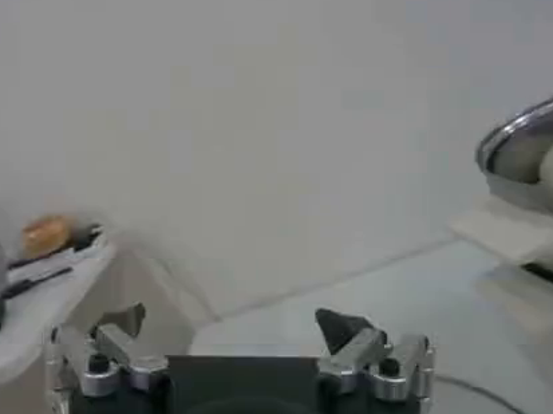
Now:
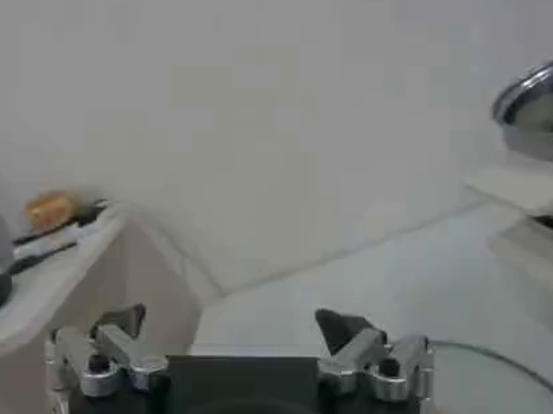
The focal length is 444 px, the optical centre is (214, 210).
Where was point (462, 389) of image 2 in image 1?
out of view
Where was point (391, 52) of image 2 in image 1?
[382, 88]
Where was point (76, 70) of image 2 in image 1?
[75, 98]
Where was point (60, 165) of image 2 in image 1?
[57, 190]
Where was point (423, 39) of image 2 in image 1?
[412, 76]
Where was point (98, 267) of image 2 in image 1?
[92, 291]
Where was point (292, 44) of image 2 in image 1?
[286, 78]
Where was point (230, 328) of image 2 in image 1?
[223, 355]
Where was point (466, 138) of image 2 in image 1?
[454, 172]
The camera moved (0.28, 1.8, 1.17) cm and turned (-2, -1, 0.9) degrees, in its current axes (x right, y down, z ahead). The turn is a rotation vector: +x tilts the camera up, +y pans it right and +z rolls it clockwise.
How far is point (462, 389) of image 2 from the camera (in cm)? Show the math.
Match in image 1: out of view, so can't triangulate
Depth ~ 39.2 cm
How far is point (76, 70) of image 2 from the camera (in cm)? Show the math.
Match in image 1: (75, 98)
Lens distortion: small
With the camera's turn undone = (75, 98) rotated by (2, 1, -0.9) degrees = (80, 84)
Parallax in y = 84 - 70 = 14 px
Pixels from centre = 84 - 210 = -126 px
Depth = (focal length * move down - pixels from centre * move ahead) / parallax = (444 * 1.8 - (-126) * 1.17) / 14 = (799.2 - (-147.42)) / 14 = 946.62 / 14 = 67.6 cm
